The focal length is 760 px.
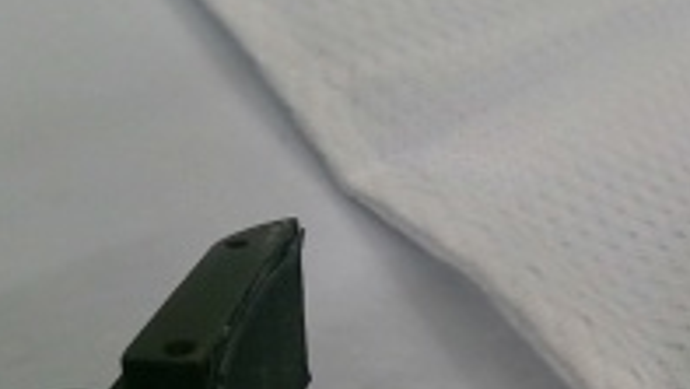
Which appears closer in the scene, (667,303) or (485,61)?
(667,303)

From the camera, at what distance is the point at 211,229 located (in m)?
0.16

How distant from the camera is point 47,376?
13.9cm

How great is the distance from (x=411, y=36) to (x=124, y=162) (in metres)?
0.07

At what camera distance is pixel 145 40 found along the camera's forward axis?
18.3cm

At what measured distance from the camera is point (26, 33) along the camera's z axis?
17.9cm

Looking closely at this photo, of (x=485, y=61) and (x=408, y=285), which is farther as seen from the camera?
(x=485, y=61)

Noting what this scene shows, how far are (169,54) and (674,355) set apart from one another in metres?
0.13

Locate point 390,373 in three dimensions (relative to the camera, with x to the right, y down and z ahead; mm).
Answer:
(9, 35, 148)

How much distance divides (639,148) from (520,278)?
0.05 m

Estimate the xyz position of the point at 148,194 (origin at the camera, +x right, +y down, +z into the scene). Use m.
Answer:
(-0.039, 0.000, 0.162)

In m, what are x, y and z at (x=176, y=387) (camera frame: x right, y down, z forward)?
(-0.015, 0.018, 0.070)

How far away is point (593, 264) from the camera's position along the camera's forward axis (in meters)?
0.17

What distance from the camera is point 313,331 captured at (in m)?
0.15

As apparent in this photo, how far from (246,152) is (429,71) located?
1.93 inches

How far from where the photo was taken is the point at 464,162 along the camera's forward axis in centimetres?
17.6

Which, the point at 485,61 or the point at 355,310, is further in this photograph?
the point at 485,61

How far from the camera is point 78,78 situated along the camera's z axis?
17.4 cm

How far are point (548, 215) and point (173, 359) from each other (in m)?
0.12

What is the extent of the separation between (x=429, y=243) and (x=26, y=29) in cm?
9.9

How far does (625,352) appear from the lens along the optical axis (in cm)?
15.6
